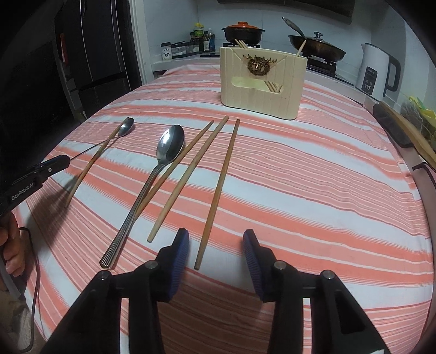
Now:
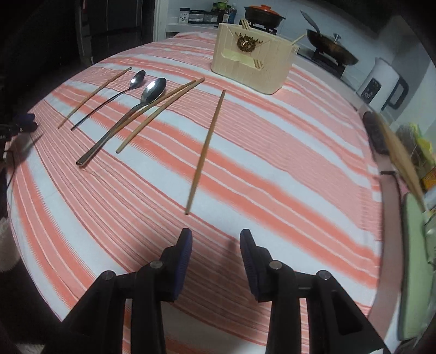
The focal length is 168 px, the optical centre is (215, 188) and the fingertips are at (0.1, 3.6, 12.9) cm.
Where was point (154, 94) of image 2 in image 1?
[173, 147]
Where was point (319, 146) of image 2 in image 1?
[360, 165]
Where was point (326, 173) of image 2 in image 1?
[376, 194]
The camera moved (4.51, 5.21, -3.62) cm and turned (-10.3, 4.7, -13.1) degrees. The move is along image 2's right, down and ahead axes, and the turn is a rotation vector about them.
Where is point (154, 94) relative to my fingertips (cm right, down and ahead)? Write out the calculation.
Match in image 1: (173, 147)
Lens distortion: too large to triangulate
Depth by eye ≈ 22.6 cm
Right of the camera ≈ -9.7 cm
Down from the camera ≈ -15.1 cm
Offset = (right, down, depth) - fingertips = (-9.7, -15.1, 22.6) - (0.1, 3.6, 12.9) = (-9.8, -18.7, 9.7) cm
If I closed now, would that point be between the fingertips? no
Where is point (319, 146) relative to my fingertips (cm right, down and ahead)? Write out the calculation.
Match in image 1: (360, 165)
Lens distortion: too large to triangulate
Depth by eye ≈ 24.1 cm
Right of the camera ≈ 17.9 cm
Down from the camera ≈ -7.1 cm
Offset = (right, down, depth) - fingertips = (17.9, -7.1, 24.1) - (0.1, 3.6, 12.9) = (17.8, -10.7, 11.2) cm
If I closed now, would that point be between the fingertips? no
